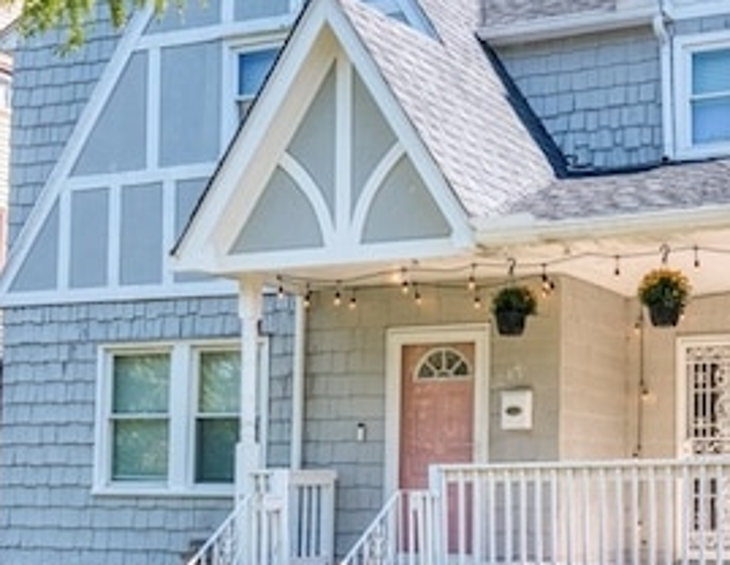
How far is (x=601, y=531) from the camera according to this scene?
415 inches

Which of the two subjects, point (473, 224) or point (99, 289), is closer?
point (473, 224)

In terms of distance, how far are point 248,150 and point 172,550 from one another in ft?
15.0

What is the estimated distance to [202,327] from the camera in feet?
47.2

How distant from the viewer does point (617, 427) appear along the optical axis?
527 inches

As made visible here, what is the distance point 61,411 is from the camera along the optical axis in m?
15.1

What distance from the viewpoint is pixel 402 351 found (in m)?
13.4

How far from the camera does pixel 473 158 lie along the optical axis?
11552 mm

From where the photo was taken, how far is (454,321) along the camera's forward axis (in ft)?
42.9

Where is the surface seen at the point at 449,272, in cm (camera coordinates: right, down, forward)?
(74, -8, 1265)

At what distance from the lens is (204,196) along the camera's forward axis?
11762mm

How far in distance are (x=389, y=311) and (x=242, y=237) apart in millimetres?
2082

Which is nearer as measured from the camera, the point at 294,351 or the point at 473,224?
the point at 473,224

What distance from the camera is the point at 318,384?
13.7m

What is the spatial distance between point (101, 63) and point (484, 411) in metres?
5.90

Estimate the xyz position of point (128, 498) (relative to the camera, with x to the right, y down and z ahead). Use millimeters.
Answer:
(-2327, 2142, 14569)

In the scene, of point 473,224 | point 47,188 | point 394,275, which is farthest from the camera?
point 47,188

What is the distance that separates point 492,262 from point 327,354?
234 centimetres

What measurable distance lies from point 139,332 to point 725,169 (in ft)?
20.0

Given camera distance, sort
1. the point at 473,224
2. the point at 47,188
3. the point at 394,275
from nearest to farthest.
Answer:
the point at 473,224 < the point at 394,275 < the point at 47,188

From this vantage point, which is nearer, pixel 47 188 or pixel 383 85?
pixel 383 85

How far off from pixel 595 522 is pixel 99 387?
5.80 meters

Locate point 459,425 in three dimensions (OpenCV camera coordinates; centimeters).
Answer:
(86, 129, 1309)
